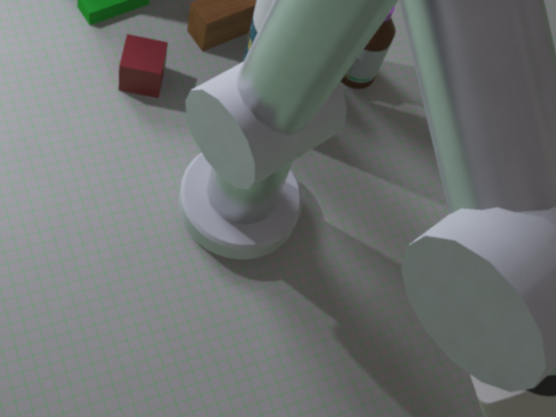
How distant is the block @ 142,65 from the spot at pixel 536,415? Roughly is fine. 0.63 m
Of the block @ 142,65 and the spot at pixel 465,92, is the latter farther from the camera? no
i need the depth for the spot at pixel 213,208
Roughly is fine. 0.97 m
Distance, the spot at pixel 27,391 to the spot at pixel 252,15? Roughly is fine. 0.55 m
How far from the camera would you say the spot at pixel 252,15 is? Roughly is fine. 1.12 m
